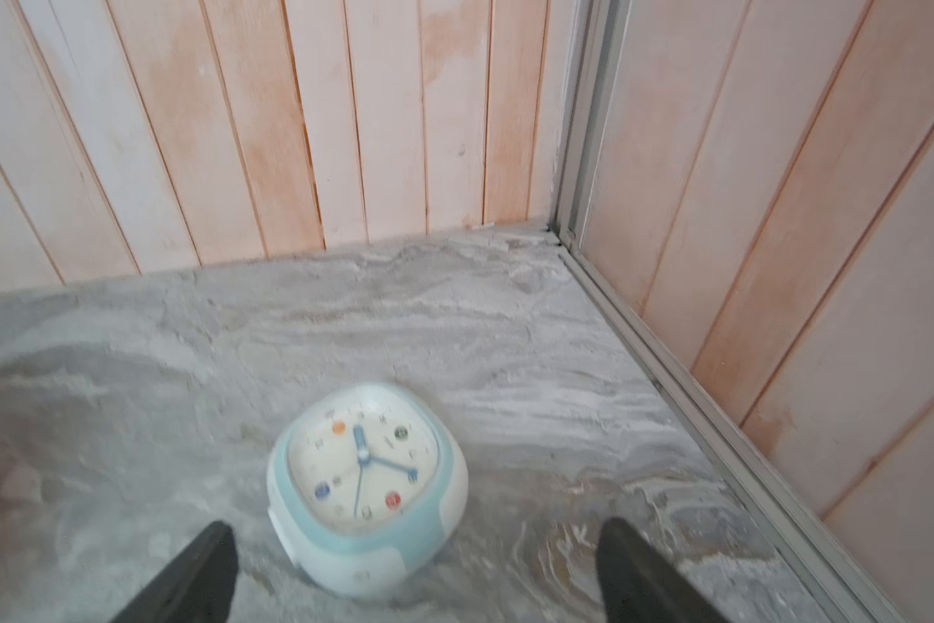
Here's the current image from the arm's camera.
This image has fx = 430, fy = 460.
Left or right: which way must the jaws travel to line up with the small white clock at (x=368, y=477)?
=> left
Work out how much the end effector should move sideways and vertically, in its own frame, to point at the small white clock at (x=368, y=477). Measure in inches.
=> left by 0.9 and down by 3.7
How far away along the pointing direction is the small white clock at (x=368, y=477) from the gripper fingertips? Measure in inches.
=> 4.0
